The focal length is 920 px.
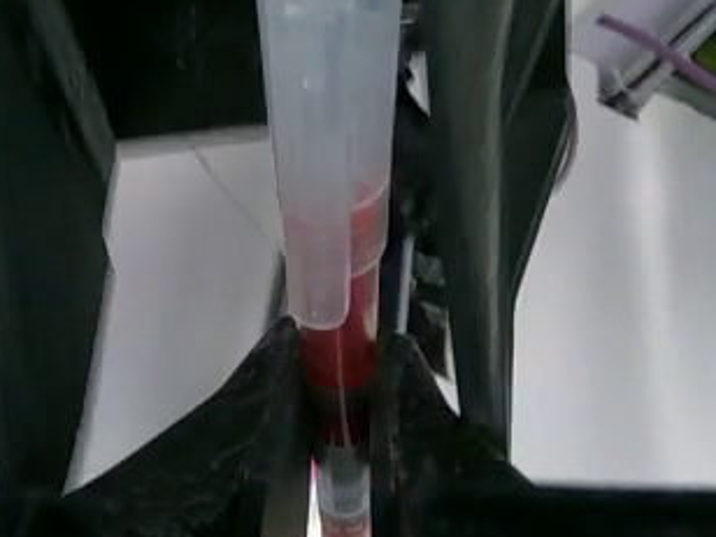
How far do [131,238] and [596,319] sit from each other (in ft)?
1.234

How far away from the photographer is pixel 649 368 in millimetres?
740

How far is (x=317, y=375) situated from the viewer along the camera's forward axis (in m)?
0.124

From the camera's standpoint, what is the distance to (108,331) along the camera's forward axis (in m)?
0.560

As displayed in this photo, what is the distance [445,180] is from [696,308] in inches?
29.53

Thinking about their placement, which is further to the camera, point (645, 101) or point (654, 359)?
point (645, 101)

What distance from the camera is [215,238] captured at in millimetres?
625

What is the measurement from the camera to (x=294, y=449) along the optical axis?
3.65 inches

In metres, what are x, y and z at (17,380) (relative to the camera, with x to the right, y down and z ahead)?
(-0.041, 0.013, 0.112)

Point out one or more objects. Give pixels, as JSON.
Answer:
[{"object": "red pen", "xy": [331, 145]}]

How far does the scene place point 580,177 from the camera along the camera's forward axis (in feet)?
2.697

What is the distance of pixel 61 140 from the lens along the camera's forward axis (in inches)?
5.29

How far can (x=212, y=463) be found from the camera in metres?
0.089

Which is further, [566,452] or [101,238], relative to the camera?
[566,452]

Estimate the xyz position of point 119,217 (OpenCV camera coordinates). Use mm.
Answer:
(-156, -34, 603)

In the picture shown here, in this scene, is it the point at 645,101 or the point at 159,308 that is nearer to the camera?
the point at 159,308

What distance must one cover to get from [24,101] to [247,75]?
0.047 meters
